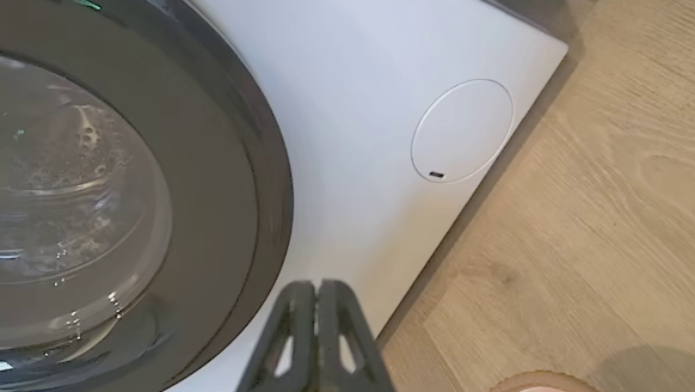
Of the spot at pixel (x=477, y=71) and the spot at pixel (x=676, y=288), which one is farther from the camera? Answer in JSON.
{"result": "spot at pixel (x=477, y=71)"}
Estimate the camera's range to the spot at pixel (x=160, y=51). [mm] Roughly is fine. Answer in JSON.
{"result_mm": 390}
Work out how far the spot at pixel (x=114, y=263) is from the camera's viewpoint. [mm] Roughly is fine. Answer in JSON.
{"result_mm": 532}
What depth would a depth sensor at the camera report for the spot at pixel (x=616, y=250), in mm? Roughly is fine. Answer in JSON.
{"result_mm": 524}
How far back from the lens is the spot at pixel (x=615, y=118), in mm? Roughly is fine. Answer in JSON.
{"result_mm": 550}
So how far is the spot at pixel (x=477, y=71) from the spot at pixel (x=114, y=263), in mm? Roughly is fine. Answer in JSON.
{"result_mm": 377}
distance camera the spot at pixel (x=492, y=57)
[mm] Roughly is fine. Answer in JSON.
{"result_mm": 545}
